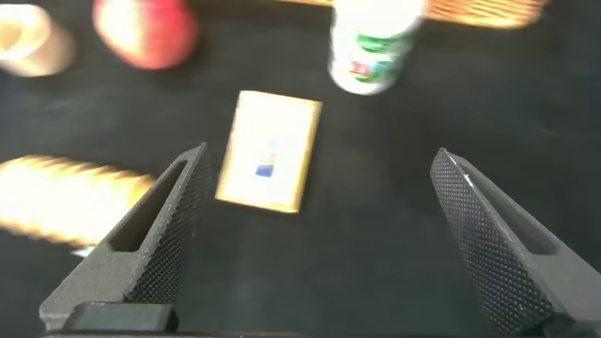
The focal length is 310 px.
whats closer to the camera the card box at (270, 151) or the spot at pixel (118, 245)
The spot at pixel (118, 245) is in front.
the depth at the spot at pixel (161, 290)?
8.2 centimeters from the camera.
Distance between the spot at pixel (364, 161) and the card box at (270, 151) please
Approximately 7.9 centimeters.
How far away does the spot at pixel (41, 162) sit from the point where this was shot?
Close to 26.3 centimeters.
Estimate the camera's range to the spot at pixel (569, 76).
Maybe 25.1 centimeters.
How distant is the spot at pixel (454, 14) from the spot at pixel (569, 76)?
Straight line: 10.7 centimeters.
